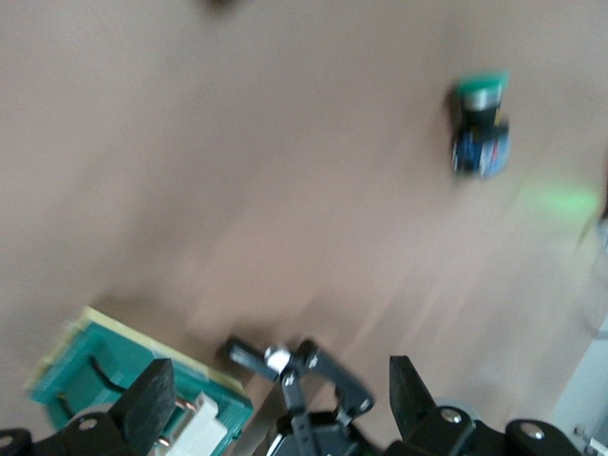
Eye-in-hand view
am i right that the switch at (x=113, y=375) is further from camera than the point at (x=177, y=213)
No
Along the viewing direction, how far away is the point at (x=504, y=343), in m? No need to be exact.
0.44 metres
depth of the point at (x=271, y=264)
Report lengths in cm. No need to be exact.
25 centimetres
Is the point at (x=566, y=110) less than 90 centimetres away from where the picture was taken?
Yes
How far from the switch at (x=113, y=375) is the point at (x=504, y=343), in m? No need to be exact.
0.44 metres
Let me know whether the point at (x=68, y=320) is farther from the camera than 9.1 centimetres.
Yes
